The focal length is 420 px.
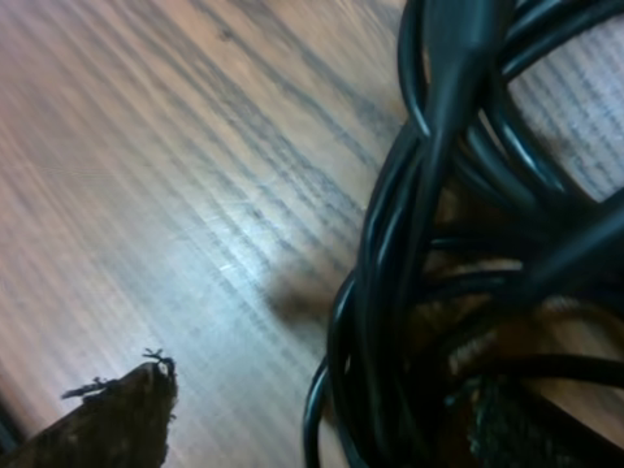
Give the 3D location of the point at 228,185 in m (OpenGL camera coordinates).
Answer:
(-0.023, 0.014, -0.118)

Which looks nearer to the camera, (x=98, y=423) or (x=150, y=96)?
(x=98, y=423)

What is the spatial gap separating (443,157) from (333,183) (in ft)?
0.12

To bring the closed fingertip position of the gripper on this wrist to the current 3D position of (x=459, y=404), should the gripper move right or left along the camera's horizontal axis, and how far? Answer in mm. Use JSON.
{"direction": "right", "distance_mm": 34}

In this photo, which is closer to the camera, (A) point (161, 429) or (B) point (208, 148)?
(A) point (161, 429)

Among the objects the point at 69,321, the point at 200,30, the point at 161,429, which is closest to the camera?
the point at 161,429

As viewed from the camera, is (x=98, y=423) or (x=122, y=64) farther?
(x=122, y=64)

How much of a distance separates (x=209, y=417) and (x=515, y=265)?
105 millimetres

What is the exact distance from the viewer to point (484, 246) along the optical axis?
9.4 centimetres

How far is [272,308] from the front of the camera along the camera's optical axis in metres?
0.12

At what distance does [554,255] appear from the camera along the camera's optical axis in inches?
2.42

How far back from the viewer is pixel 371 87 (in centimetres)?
10.0

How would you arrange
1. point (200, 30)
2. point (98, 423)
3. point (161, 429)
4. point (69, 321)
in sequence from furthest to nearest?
point (69, 321) > point (200, 30) > point (161, 429) > point (98, 423)

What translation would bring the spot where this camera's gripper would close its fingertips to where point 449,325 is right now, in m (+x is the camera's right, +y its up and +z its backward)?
(0.030, 0.012, -0.007)

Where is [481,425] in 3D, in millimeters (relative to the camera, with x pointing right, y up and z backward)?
(37, -42, -91)

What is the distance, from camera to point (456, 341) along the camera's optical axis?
0.325ft

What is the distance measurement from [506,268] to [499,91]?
42 millimetres

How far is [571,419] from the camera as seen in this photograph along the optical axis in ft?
0.22

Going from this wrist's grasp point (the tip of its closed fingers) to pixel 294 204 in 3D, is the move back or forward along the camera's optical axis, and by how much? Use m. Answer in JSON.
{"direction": "forward", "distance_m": 0.018}

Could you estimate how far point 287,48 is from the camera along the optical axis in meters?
0.10

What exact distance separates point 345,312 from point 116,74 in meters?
0.09

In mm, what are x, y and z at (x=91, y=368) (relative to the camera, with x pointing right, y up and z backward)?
(-78, -48, -152)

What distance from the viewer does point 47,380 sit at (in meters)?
0.16

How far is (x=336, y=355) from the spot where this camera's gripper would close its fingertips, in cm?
1.0

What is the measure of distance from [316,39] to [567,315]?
8.8 centimetres

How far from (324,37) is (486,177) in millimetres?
53

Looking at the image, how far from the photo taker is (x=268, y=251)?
0.388 feet
